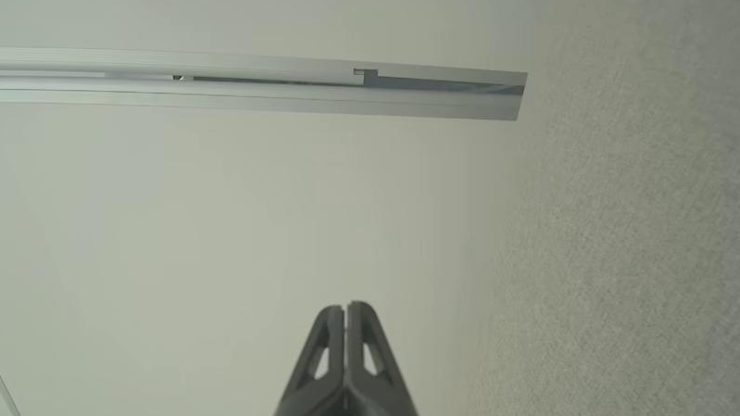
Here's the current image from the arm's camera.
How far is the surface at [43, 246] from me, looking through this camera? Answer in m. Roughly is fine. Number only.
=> 0.80
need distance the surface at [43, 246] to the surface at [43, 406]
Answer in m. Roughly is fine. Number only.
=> 0.45
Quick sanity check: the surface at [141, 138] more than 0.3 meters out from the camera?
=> Yep.
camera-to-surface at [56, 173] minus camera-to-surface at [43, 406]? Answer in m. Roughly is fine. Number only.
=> -0.21
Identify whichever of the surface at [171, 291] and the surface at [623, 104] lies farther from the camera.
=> surface at [171, 291]
